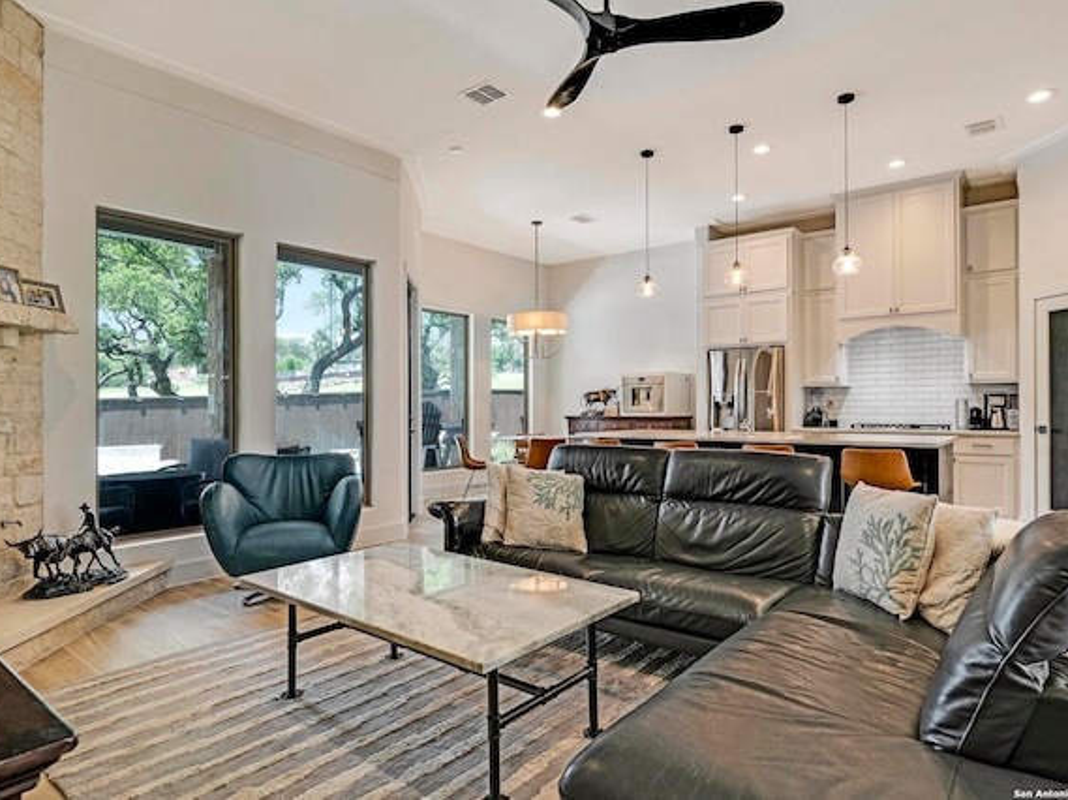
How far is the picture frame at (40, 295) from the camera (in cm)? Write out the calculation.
Endpoints: (21, 291), (63, 298)
Physical size: about 22.8 cm
Size in the image = sqrt((63 - 21)^2 + (298 - 291)^2) = 43 px
Focal length: about 630 px
Distance = focal length * physical size / size in the image = 630 * 22.8 / 43 = 334.0 cm
